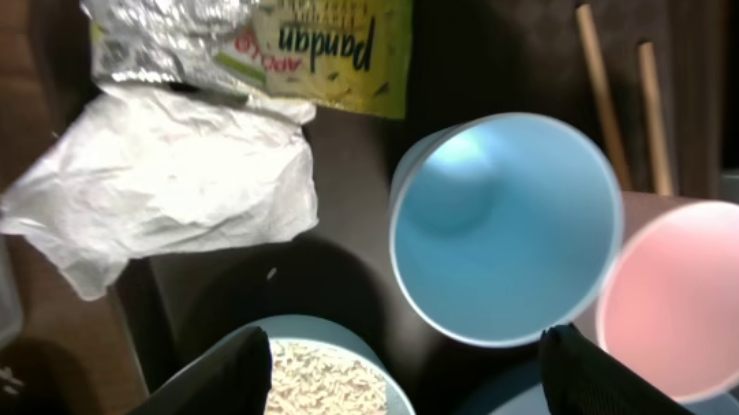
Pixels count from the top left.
the blue cup at (x=506, y=225) depth ... 20.0 centimeters
gripper lateral delta to the blue cup at (x=506, y=225) ... Right by 4.5 centimeters
